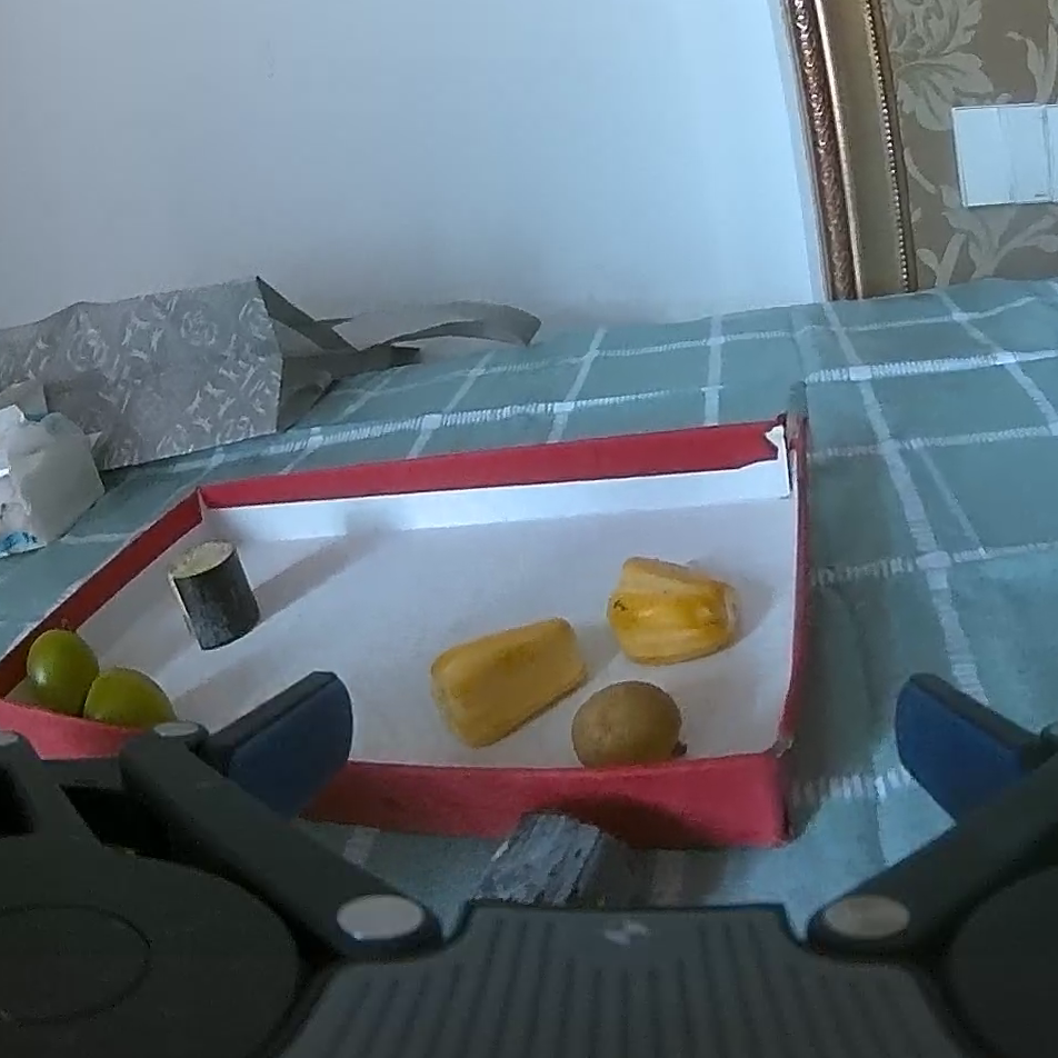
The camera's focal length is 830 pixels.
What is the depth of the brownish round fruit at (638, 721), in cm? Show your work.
Actual span ≈ 3.0 cm
Opposite edges: (572, 728), (681, 718)
Span in pixels = sqrt((681 - 572)^2 + (728 - 718)^2) = 109 px
Distance = focal length * actual span / span in pixels = 830 * 3.0 / 109 = 22.8 cm
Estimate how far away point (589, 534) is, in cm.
35.7
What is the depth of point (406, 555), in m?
0.370
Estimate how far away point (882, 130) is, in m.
0.642
